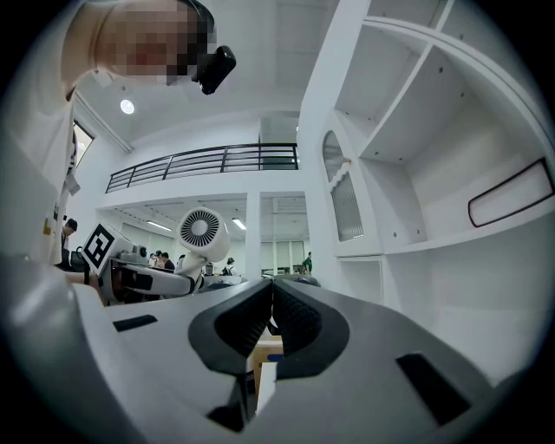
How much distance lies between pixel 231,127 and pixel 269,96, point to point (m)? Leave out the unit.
1.4
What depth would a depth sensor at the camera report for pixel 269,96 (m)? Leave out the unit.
2.8
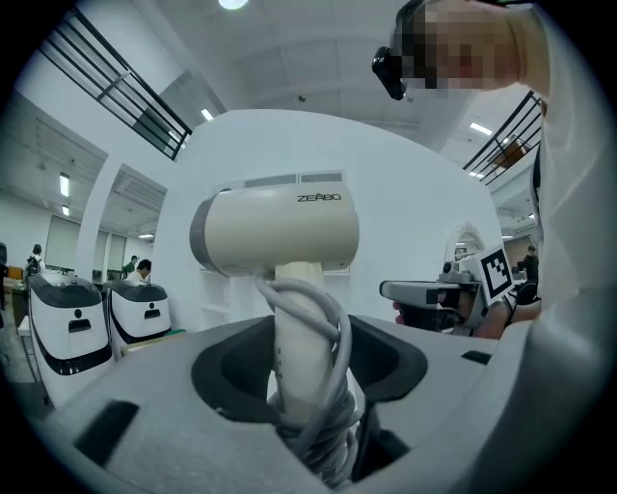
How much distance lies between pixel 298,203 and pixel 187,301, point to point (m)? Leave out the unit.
1.6
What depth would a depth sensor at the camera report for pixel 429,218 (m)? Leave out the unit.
0.9
